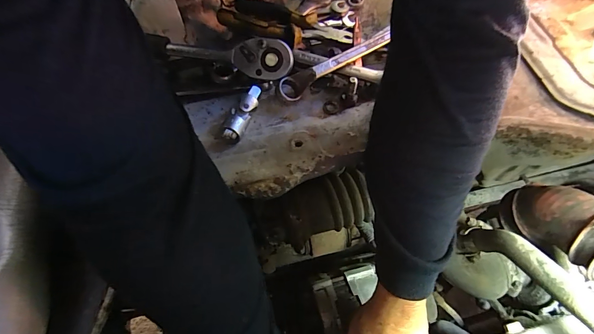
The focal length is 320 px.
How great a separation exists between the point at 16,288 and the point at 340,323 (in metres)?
0.331

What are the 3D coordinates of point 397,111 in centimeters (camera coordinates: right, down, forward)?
(8.6, -4.7, 27.5)

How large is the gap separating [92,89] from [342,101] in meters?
0.261

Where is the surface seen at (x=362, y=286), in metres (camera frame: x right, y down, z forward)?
(0.088, 0.161, 0.432)

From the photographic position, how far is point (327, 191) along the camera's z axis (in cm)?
43.0

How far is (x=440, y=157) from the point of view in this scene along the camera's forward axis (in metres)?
0.258

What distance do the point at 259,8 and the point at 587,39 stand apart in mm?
381

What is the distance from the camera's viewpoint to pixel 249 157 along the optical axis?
31.8cm

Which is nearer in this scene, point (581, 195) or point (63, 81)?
point (63, 81)

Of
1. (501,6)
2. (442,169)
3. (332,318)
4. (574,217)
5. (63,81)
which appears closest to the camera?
(63,81)

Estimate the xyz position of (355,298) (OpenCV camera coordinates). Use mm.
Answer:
(76, 173, 422)

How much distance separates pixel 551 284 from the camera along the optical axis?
11.33 inches

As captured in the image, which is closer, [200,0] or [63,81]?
[63,81]

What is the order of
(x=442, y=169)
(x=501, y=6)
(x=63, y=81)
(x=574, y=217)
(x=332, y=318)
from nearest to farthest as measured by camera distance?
1. (x=63, y=81)
2. (x=501, y=6)
3. (x=442, y=169)
4. (x=574, y=217)
5. (x=332, y=318)

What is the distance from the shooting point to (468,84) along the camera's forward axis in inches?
9.49

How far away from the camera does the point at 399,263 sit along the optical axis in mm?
278

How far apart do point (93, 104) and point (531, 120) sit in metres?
0.383

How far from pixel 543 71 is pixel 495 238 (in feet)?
0.617

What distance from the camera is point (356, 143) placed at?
12.82 inches

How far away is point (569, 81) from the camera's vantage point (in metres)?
0.337

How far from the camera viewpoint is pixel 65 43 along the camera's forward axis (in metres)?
0.149

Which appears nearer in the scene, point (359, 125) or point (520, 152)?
point (359, 125)

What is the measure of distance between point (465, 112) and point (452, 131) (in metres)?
0.017
